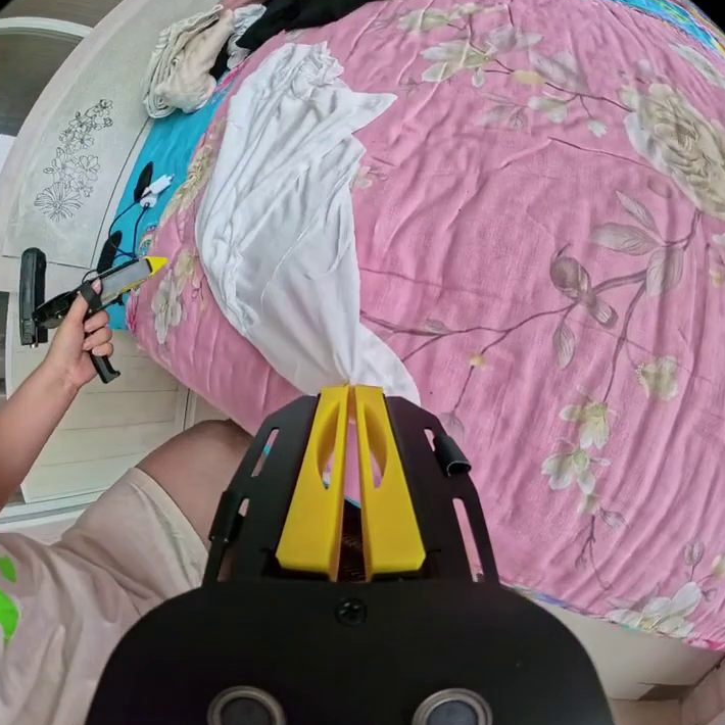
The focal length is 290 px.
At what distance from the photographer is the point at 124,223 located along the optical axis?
0.615 metres

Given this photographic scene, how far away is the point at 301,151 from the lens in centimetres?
28.1

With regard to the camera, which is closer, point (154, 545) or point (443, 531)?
point (443, 531)

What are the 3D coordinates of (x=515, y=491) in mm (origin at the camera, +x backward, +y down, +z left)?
(-182, 93, -115)

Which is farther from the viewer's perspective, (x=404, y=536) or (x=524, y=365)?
(x=524, y=365)

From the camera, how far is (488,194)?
20.2 centimetres

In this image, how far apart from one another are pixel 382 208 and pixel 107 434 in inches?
58.55

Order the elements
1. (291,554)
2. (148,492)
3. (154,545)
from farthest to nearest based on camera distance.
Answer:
(148,492) > (154,545) > (291,554)

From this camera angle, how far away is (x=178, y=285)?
38.9 cm

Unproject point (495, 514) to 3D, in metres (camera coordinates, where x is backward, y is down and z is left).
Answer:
(-0.188, 0.114, -0.104)

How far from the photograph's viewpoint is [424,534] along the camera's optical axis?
0.196ft

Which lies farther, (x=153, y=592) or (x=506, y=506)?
(x=153, y=592)

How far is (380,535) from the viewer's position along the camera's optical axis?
0.060 meters

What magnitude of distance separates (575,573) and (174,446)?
568 mm

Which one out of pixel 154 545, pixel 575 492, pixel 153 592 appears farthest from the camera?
pixel 154 545

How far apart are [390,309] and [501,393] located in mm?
108

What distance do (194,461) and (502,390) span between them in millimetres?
475

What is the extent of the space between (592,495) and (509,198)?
23.4cm

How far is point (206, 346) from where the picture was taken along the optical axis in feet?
1.180

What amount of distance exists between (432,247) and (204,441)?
0.475 metres

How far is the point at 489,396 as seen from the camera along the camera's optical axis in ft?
0.646

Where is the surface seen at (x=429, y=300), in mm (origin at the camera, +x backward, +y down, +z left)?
(-220, -49, -53)

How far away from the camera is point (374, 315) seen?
9.38 inches
